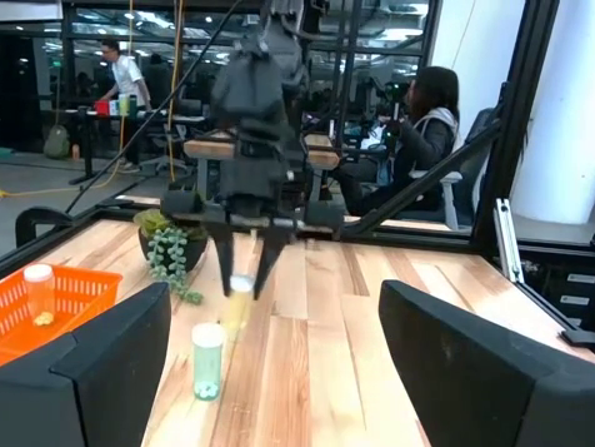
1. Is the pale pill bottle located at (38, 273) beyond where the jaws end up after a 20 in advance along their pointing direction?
No.
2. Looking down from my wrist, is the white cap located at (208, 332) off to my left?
Yes.
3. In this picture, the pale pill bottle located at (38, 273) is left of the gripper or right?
Left.
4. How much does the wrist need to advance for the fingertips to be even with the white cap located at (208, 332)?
Roughly 19.1 cm.
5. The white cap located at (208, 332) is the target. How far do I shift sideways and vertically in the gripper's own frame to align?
Left by 4.0 cm and down by 14.0 cm.
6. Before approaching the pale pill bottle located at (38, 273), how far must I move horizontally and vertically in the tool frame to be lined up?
Left by 22.6 cm and down by 13.2 cm.
